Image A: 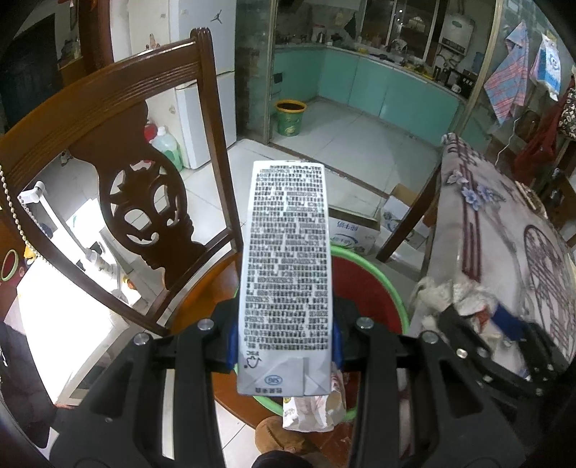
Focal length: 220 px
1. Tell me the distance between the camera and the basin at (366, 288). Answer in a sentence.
I'd estimate 13 in.
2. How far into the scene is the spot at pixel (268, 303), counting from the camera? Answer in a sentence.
Its depth is about 3 in.
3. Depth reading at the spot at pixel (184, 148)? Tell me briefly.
52 in.
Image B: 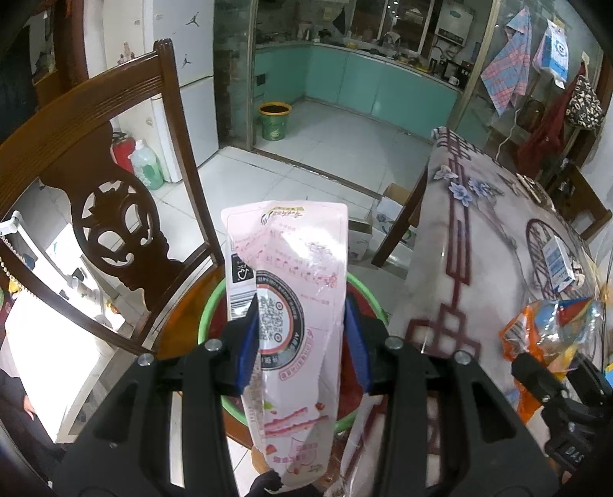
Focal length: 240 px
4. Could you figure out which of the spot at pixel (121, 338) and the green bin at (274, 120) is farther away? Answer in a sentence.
That would be the green bin at (274, 120).
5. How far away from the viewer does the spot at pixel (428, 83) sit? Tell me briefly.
Depth: 70 in.
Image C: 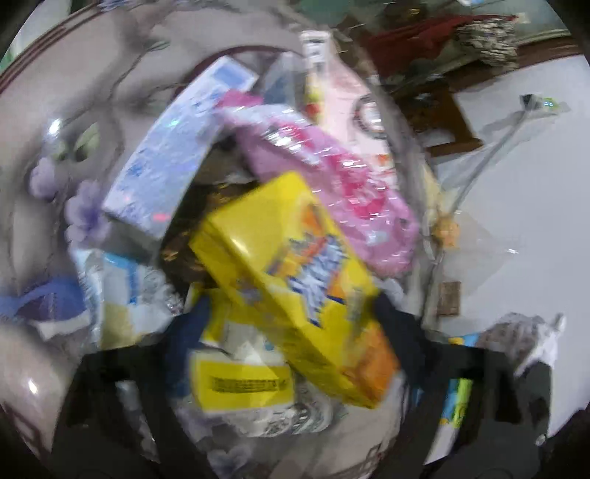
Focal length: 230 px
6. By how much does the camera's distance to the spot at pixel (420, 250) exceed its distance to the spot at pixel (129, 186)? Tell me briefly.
13 in more distance.
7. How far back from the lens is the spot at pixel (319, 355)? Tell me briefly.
Roughly 4 in from the viewpoint.
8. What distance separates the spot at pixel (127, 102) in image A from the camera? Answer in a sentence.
The camera is 9 in from the spot at pixel (127, 102) in image A.
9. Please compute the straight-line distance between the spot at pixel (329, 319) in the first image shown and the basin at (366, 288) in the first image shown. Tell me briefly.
Estimated: 11 in.
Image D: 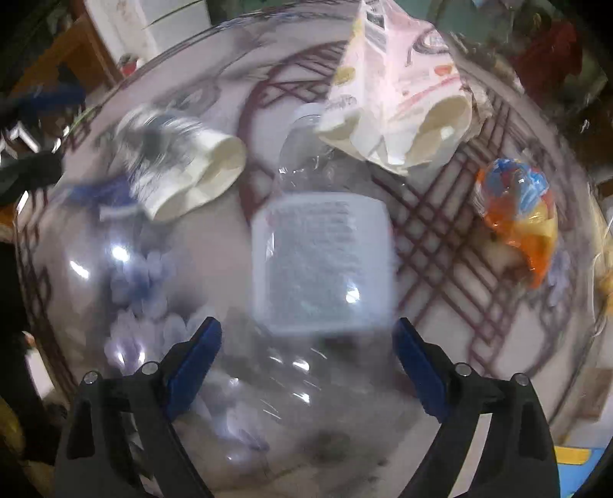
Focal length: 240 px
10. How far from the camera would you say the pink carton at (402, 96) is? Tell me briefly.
3 in, roughly.
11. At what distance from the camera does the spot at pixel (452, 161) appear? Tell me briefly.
Around 6 in.
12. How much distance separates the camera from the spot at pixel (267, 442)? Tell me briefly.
Roughly 4 in.
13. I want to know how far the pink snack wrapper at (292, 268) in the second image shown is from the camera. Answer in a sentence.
It's about 5 in away.
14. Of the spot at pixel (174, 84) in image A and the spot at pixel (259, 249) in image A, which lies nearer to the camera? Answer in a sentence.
The spot at pixel (259, 249) in image A is the nearer one.
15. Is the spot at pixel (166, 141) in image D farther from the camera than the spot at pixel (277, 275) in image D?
yes
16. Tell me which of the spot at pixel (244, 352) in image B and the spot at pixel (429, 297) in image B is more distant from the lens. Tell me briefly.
Probably the spot at pixel (429, 297) in image B.
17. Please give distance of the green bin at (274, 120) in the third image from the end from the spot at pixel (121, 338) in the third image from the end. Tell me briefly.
Close to 69 in.
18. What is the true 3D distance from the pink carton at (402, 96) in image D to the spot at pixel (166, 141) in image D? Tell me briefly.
5 in or so.
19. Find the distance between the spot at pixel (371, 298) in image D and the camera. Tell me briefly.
Looks like 3 in.
